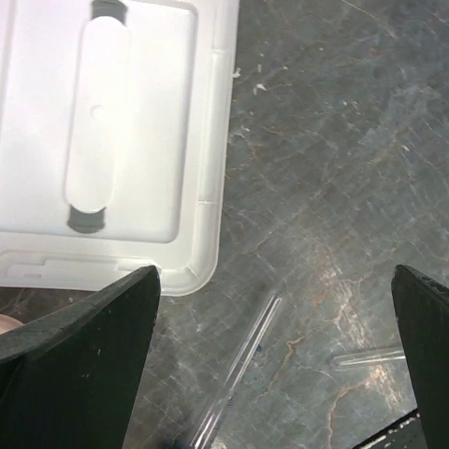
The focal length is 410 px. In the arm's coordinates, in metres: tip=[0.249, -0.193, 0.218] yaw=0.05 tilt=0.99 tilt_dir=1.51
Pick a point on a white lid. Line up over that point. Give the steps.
White lid: pixel (82, 145)
Going straight down, the gripper lands at: (239, 271)
Error right in the picture ~ -0.130 m
Error up in the picture ~ 0.105 m
Picture right, in the arm's axes = (cos(yaw), sin(yaw)) = (cos(0.05), sin(0.05)) = (0.999, 0.050)
Picture up, in the arm's axes = (-sin(yaw), cos(yaw)) = (-0.050, 0.999)
Move = error right * picture right + error up * picture up = -0.130 * (0.999, 0.050) + 0.105 * (-0.050, 0.999) = (-0.135, 0.098) m
New position = tip + move = (0.249, -0.193) + (-0.135, 0.098) = (0.114, -0.095) m
Length of the move = sqrt((-0.135)**2 + 0.098**2) = 0.167 m
Already lined up (within 0.02 m)? 0.167 >= 0.02, so no
